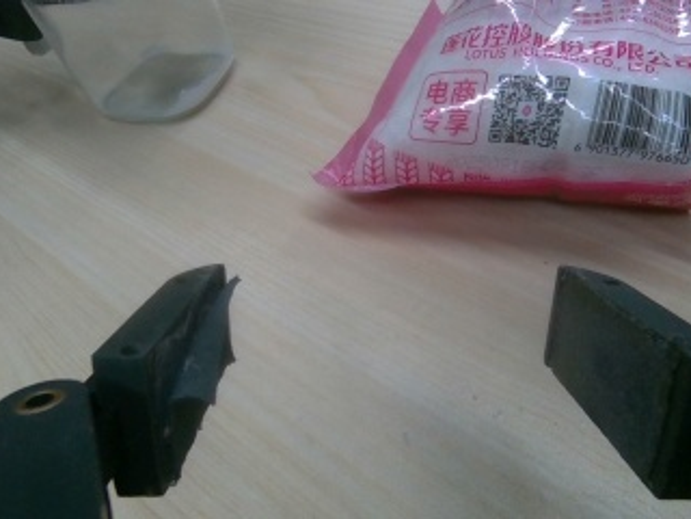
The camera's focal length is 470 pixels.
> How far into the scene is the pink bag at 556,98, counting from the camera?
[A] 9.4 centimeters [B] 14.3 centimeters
B
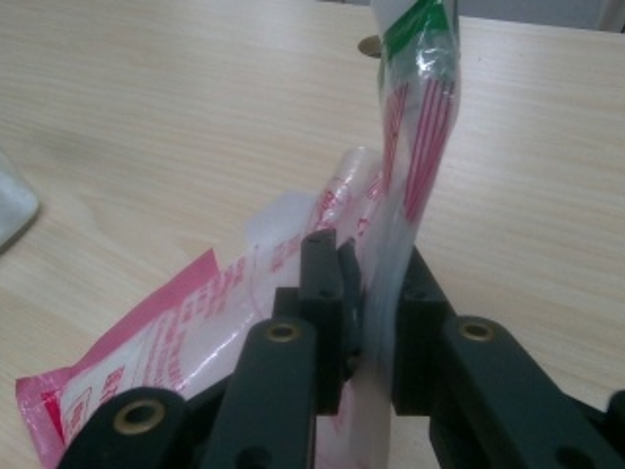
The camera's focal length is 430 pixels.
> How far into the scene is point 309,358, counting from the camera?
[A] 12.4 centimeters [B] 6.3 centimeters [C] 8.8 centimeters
B
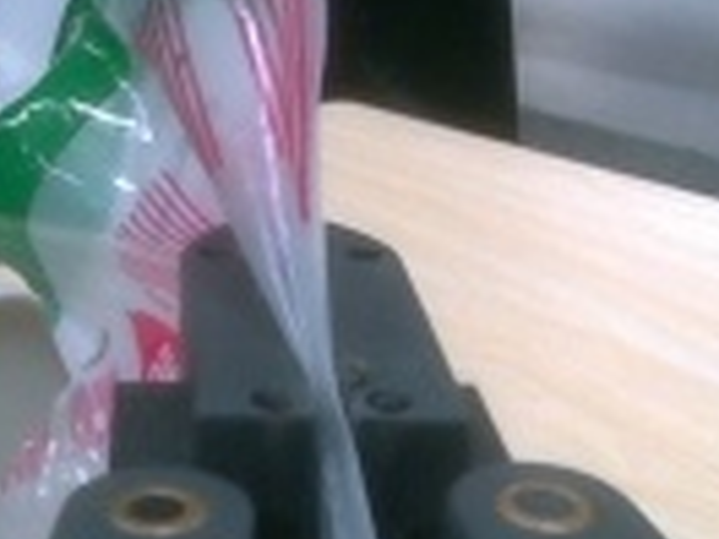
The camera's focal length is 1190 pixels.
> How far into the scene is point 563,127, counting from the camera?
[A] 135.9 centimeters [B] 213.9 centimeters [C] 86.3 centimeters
B
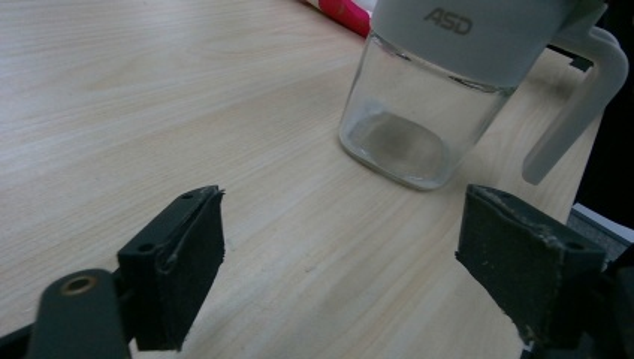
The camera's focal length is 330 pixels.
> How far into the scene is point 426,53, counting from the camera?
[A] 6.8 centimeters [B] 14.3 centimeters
B
